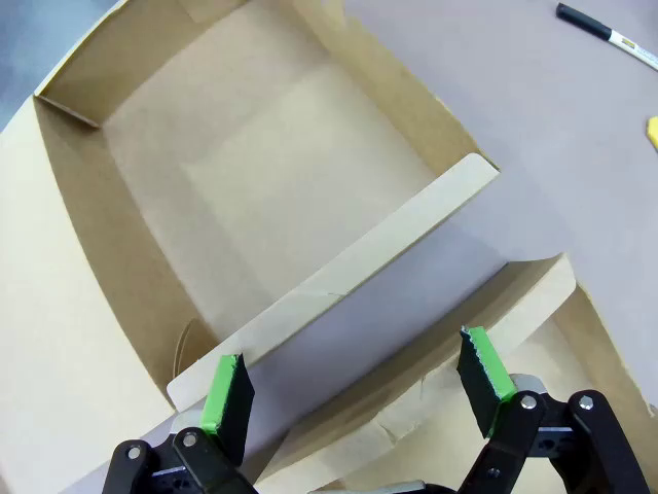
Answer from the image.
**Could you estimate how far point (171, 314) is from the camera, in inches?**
I'd say 8.7 inches.

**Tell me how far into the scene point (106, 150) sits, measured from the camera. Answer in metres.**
The camera is 0.269 metres from point (106, 150).

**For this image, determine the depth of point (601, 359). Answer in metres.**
Its depth is about 0.175 metres.

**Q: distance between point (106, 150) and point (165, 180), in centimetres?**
I'd say 7.1 centimetres.

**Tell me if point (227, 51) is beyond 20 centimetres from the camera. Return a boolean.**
true

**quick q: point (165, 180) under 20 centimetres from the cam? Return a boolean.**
false

